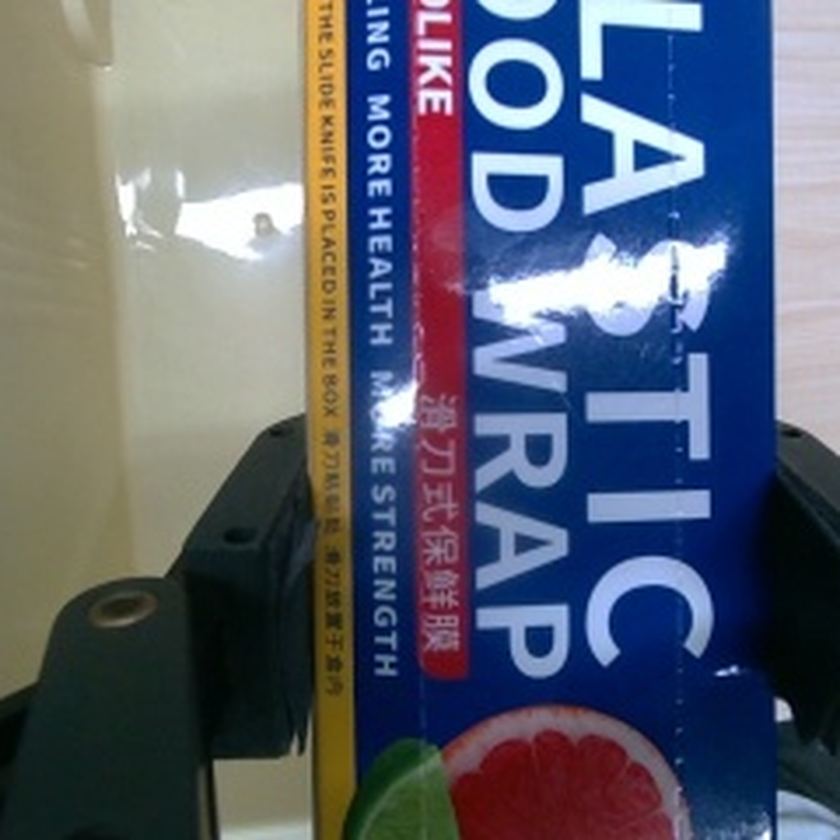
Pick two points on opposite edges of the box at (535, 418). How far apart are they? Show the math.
True span ≈ 5.3 cm
Edges: (309, 418), (771, 418)
Span in the image = 771 − 309 = 462 px
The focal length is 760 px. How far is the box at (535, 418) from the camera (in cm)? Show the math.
Distance from the camera = focal length × true span ÷ span in the image = 760 × 5.3 ÷ 462 = 8.7 cm
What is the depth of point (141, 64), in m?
0.33
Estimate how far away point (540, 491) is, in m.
0.08
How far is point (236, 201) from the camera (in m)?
0.34
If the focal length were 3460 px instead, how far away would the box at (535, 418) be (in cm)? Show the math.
Distance from the camera = focal length × true span ÷ span in the image = 3460 × 5.3 ÷ 462 = 39.7 cm
